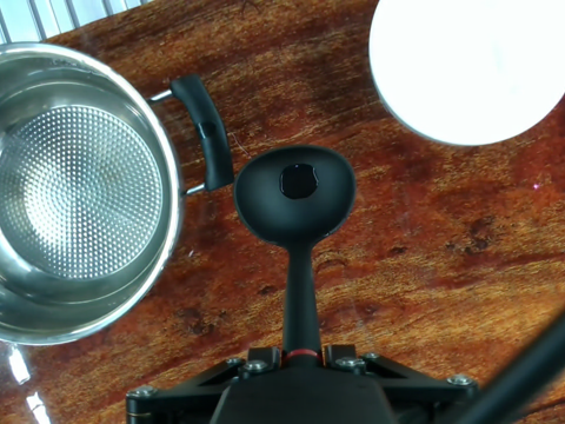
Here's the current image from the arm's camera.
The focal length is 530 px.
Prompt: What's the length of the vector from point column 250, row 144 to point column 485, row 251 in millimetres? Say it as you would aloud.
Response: Two hundred eighty-one millimetres

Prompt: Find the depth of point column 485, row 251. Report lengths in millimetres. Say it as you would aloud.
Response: Five hundred sixty-five millimetres

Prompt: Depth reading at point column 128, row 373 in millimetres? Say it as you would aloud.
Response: Six hundred eighteen millimetres

